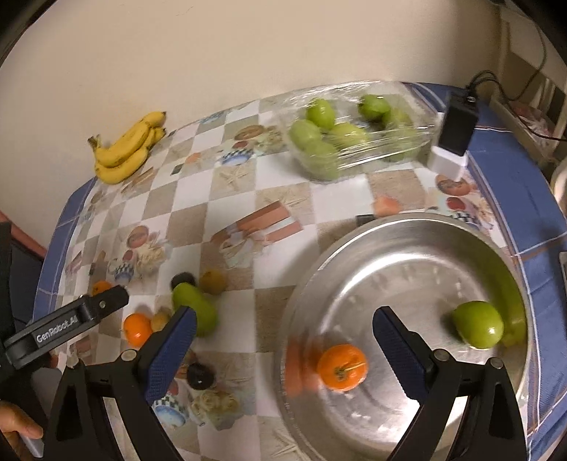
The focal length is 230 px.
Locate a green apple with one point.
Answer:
(477, 324)

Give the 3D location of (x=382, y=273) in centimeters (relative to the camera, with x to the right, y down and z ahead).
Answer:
(9.0, 3.8, 18.8)

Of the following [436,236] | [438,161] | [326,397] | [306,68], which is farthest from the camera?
[306,68]

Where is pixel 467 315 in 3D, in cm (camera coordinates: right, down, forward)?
(14.8, 6.5, 12.5)

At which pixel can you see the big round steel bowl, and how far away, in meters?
(412, 258), 0.185 meters

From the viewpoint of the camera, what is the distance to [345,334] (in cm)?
17.1

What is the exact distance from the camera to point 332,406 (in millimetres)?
141

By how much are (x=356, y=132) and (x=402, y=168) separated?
0.235 feet

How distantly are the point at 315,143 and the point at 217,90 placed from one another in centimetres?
29.5

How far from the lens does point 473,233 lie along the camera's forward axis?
152mm

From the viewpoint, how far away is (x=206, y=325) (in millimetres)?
182

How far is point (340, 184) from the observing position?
0.252 metres

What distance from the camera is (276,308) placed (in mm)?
199

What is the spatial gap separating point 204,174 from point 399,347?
0.326 m

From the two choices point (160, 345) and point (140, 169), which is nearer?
point (160, 345)

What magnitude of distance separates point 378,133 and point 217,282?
0.232m

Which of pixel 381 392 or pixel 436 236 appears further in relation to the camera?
pixel 436 236

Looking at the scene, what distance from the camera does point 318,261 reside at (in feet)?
0.584

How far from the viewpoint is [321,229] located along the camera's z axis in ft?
0.748
